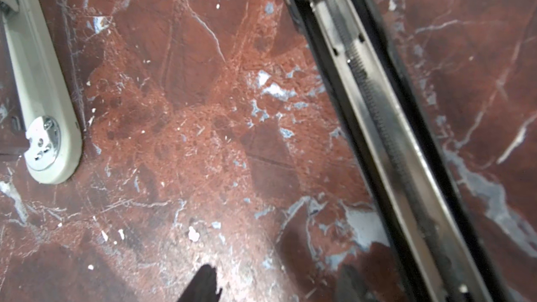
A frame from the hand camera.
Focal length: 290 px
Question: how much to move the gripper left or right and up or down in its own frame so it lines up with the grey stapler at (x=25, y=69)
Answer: 142 mm to the left; 34 mm up.

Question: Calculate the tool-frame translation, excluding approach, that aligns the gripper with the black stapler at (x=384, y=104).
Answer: 35 mm to the right; 51 mm up.

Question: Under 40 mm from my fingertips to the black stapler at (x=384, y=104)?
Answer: No.

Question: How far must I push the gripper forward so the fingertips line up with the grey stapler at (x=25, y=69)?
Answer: 101 mm.

